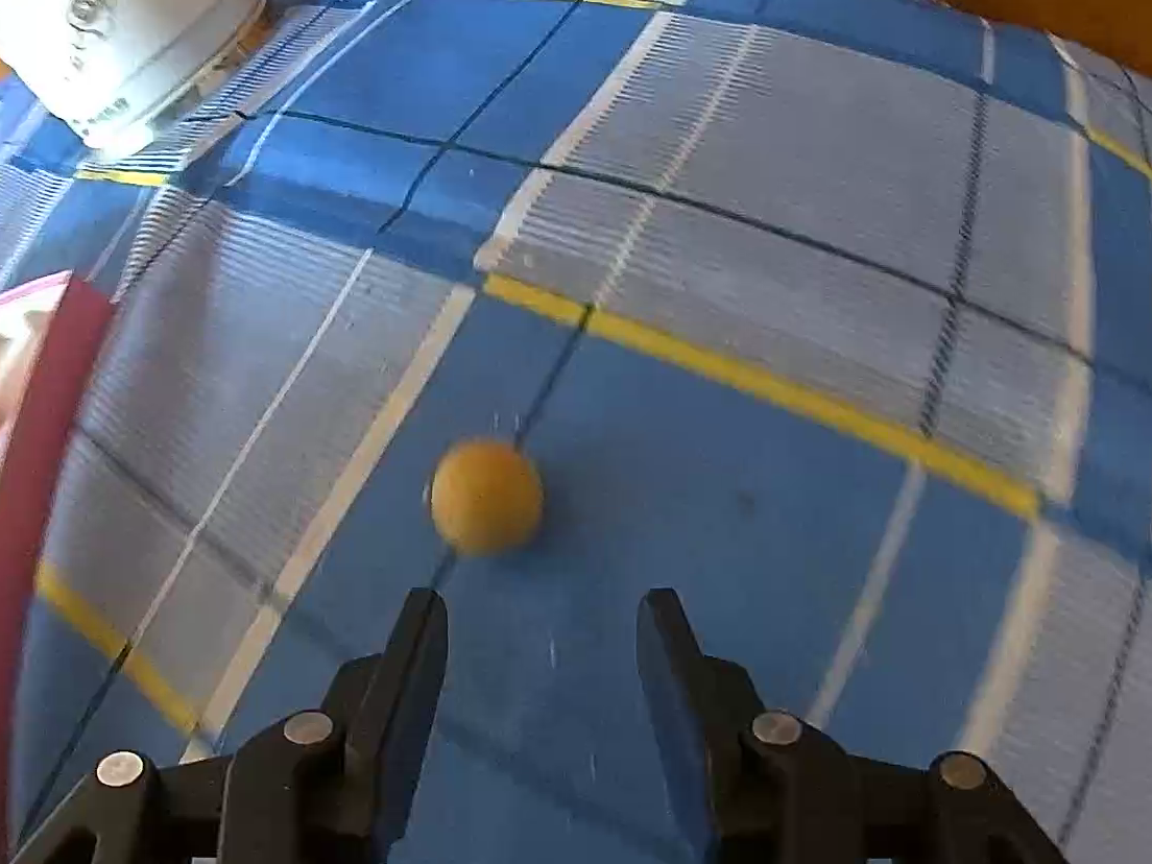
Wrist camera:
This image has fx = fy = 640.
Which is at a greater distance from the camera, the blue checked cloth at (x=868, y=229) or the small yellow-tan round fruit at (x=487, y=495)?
Of the blue checked cloth at (x=868, y=229) and the small yellow-tan round fruit at (x=487, y=495), the one farther from the camera is the blue checked cloth.
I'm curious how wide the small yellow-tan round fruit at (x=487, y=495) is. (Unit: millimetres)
The width across the small yellow-tan round fruit at (x=487, y=495) works out to 27 mm.
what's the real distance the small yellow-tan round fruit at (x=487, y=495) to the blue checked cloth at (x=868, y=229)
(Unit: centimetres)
Measured point to point, the small yellow-tan round fruit at (x=487, y=495) and the blue checked cloth at (x=868, y=229) are 13.0 cm apart.
